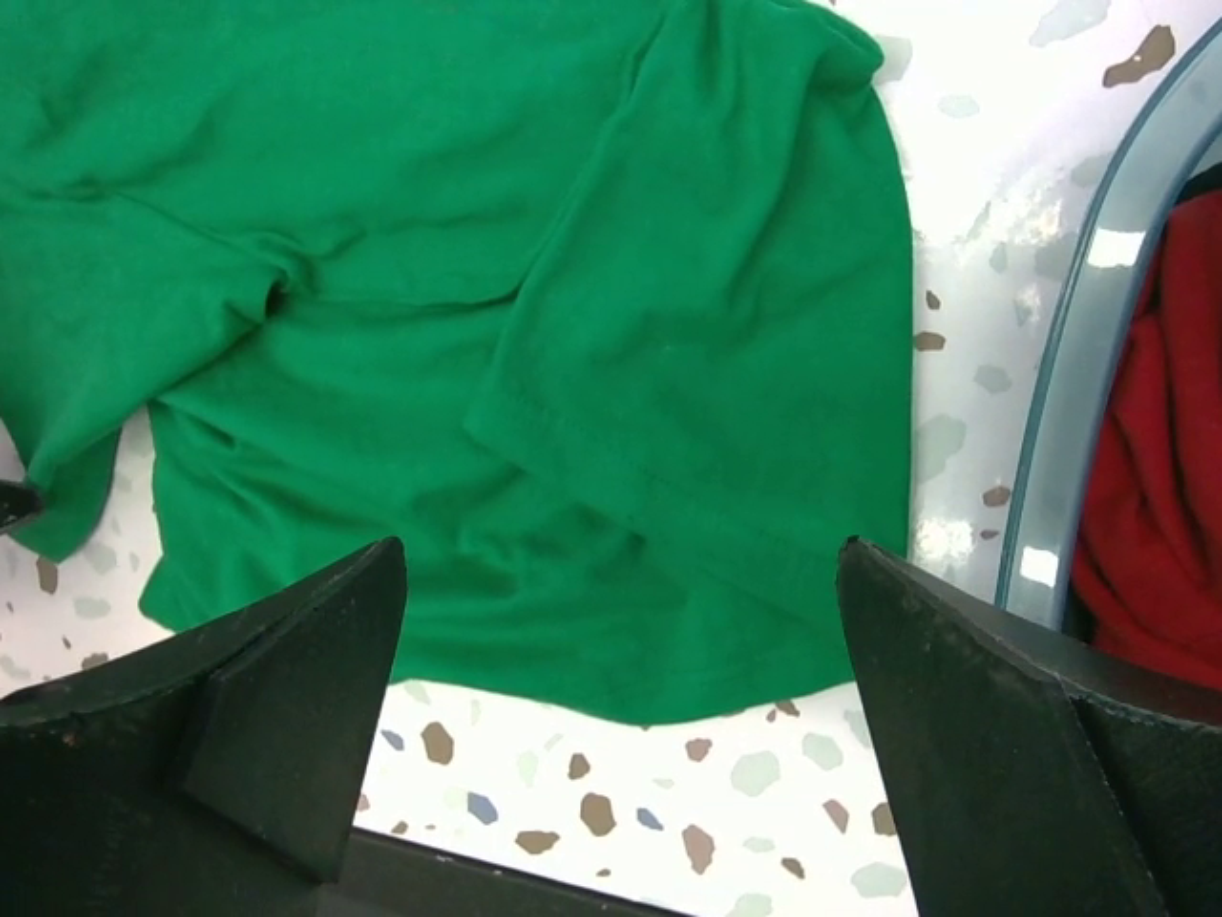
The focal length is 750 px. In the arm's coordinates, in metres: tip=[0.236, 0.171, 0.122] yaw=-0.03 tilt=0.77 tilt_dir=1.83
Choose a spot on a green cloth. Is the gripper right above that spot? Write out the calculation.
Green cloth: pixel (527, 291)
Spot straight below the gripper: (709, 479)
Offset right in the image ≈ -0.061 m
Offset up in the image ≈ 0.062 m
Image right, in the arm's axes = (cos(yaw), sin(yaw)) = (cos(-0.03), sin(-0.03)) = (1.000, -0.030)
Image up, in the arm's axes = (-sin(yaw), cos(yaw)) = (0.030, 1.000)
Move = offset right * image right + offset up * image up = -0.061 * (1.000, -0.030) + 0.062 * (0.030, 1.000) = (-0.059, 0.064) m
Target = tip + move = (0.236, 0.171) + (-0.059, 0.064) = (0.177, 0.235) m
Length of the move = sqrt((-0.059)^2 + 0.064^2) = 0.087 m
Lined up (within 0.02 m)? 0.087 >= 0.02, so no
